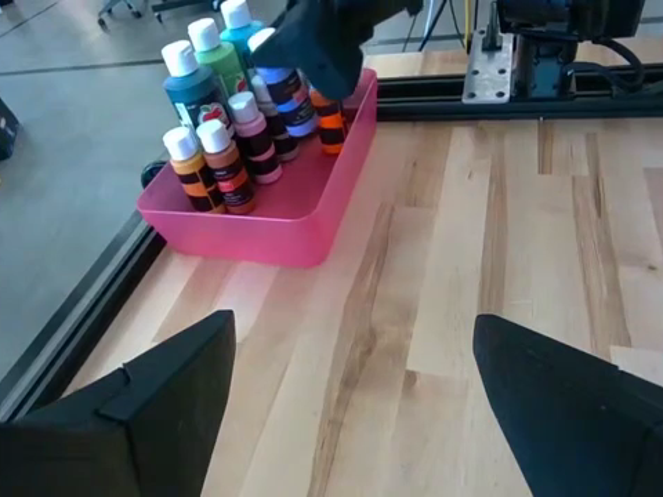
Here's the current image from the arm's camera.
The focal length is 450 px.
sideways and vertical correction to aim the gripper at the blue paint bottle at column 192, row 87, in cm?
Left: 12.5 centimeters, up: 5.8 centimeters.
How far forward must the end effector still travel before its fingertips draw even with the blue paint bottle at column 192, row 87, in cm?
34.6 centimeters.
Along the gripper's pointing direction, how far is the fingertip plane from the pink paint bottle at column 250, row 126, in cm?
37.8 centimeters.
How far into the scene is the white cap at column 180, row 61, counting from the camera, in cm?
40.6 centimeters.
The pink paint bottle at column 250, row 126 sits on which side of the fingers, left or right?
Left.
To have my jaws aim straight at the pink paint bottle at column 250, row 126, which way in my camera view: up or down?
Up.
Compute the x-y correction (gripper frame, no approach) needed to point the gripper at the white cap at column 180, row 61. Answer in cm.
Left: 13.4 centimeters, up: 8.1 centimeters.
